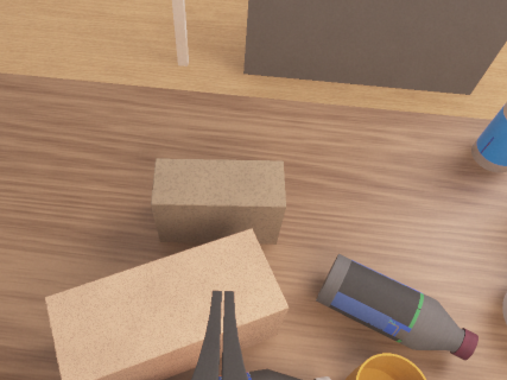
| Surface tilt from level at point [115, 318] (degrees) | 0 degrees |
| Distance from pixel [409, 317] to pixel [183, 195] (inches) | 10.3in |
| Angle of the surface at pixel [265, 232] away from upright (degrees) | 0 degrees |
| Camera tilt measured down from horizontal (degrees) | 57 degrees |
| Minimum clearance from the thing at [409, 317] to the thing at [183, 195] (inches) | 2.8in |
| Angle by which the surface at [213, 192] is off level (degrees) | 0 degrees |
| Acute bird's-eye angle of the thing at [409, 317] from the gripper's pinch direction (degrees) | 27 degrees |
